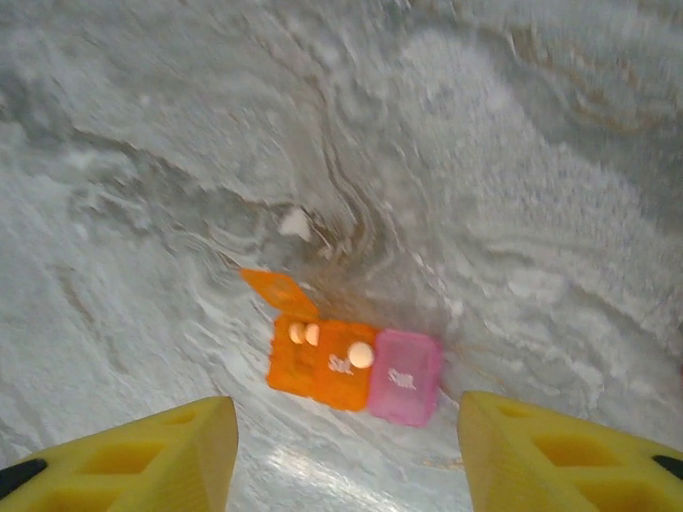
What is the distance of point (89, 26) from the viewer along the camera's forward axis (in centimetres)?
37.2

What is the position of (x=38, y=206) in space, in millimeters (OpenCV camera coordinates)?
(-268, -44, 363)

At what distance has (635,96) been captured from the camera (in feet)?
0.597

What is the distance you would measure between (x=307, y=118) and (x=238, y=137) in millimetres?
53

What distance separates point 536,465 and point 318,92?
23.8cm

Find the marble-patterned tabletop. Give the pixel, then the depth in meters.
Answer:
(512, 160), 0.201 meters

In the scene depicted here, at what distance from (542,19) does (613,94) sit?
0.053 metres

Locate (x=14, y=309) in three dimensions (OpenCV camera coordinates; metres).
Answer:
(-0.284, 0.046, 0.356)

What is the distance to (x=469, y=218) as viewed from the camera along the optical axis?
205 mm

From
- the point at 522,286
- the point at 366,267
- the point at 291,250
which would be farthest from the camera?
the point at 291,250

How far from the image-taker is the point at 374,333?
196mm

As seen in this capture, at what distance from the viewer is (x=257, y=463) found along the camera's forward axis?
0.235 metres

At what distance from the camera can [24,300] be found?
35.2 cm

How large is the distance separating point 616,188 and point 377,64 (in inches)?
5.58

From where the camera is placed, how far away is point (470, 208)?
0.206 meters

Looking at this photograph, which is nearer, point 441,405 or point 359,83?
point 441,405

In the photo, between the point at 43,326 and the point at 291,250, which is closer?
the point at 291,250

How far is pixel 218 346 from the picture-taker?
259mm
